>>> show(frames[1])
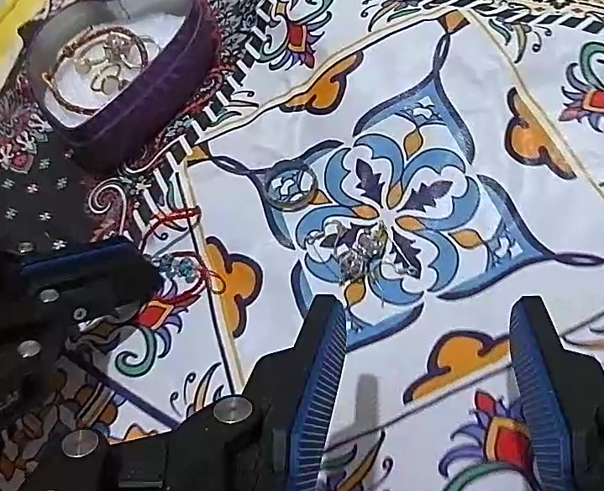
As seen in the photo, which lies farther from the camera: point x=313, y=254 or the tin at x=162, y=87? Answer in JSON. {"value": "tin at x=162, y=87"}
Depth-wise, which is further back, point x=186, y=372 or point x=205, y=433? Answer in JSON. {"value": "point x=186, y=372"}
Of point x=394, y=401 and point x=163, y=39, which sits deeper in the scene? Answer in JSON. {"value": "point x=163, y=39"}
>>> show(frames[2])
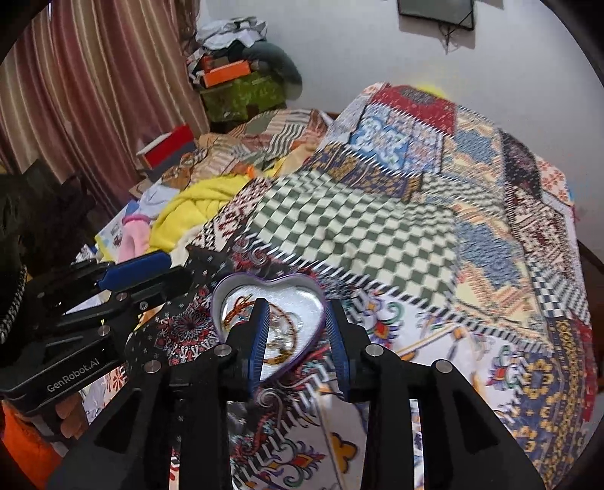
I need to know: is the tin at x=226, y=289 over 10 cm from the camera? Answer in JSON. {"value": true}
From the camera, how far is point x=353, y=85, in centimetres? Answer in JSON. {"value_cm": 116.4}
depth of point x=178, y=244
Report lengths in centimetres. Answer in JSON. {"value_cm": 34.7}
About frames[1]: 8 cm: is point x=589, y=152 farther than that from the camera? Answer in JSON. {"value": true}
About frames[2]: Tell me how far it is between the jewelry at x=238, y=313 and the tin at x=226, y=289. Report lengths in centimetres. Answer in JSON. {"value_cm": 2.6}
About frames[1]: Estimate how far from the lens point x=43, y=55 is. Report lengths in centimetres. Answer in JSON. {"value_cm": 24.9}
